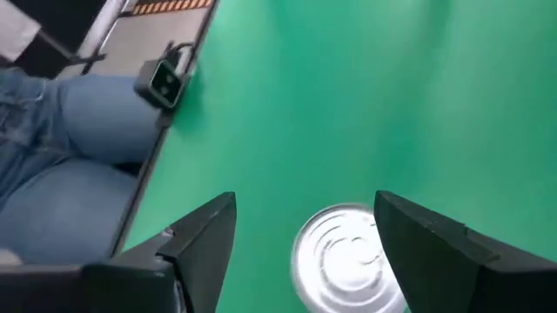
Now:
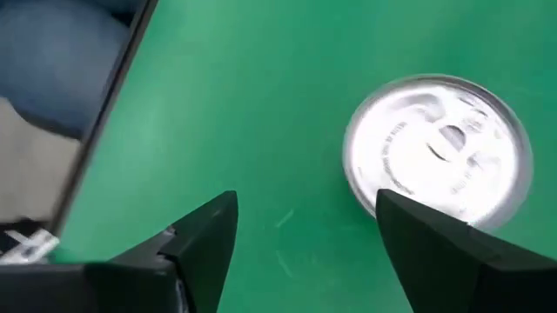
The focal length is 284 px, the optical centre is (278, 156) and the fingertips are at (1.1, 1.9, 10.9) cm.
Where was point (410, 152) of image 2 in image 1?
[339, 261]
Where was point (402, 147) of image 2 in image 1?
[333, 258]
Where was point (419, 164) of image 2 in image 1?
[347, 269]
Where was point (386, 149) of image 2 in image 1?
[322, 263]
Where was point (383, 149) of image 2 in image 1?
[320, 263]
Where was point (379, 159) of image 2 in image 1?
[318, 271]
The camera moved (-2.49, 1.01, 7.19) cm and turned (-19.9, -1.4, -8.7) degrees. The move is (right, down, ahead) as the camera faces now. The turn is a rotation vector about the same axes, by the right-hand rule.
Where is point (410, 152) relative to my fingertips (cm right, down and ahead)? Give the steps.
Same point in image 1: (339, 261)
Lens distortion: small
With the camera's turn undone = (339, 261) rotated by (19.9, 1.4, 8.7) degrees = (334, 166)
Shift in x = 334 - 410 = -76 px
Pixels from centre = 334 - 278 = 56 px
Depth = (focal length × move right - pixels from centre × move ahead) / shift = (284 × (-2.49) - 56 × 7.19) / (-76) = (-707.16 - 402.64) / (-76) = -1109.8 / (-76) = 14.6 cm
Right of the camera = (x - centre x) × depth / focal length = (410 - 278) × 14.6 / 284 = 6.8 cm
Down from the camera = (y - centre y) × depth / focal length = (152 - 156) × 14.6 / 284 = -0.2 cm
Offset = (right, down, depth) - fingertips = (6.8, -0.2, 14.6) - (1.1, 1.9, 10.9) = (5.7, -2.1, 3.7) cm
Between the fingers? no
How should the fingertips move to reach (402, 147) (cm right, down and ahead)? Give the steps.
Same point in image 1: (333, 258)
Lens distortion: small
With the camera's turn undone = (333, 258) rotated by (19.9, 1.4, 8.7) degrees = (329, 163)
Shift in x = 329 - 402 = -73 px
Pixels from centre = 329 - 278 = 51 px
Depth = (focal length × move right - pixels from centre × move ahead) / shift = (284 × (-2.49) - 51 × 7.19) / (-73) = (-707.16 - 366.69) / (-73) = -1073.85 / (-73) = 14.7 cm
Right of the camera = (x - centre x) × depth / focal length = (402 - 278) × 14.7 / 284 = 6.4 cm
Down from the camera = (y - centre y) × depth / focal length = (147 - 156) × 14.7 / 284 = -0.5 cm
Offset = (right, down, depth) - fingertips = (6.4, -0.5, 14.7) - (1.1, 1.9, 10.9) = (5.3, -2.4, 3.8) cm
Between the fingers? no
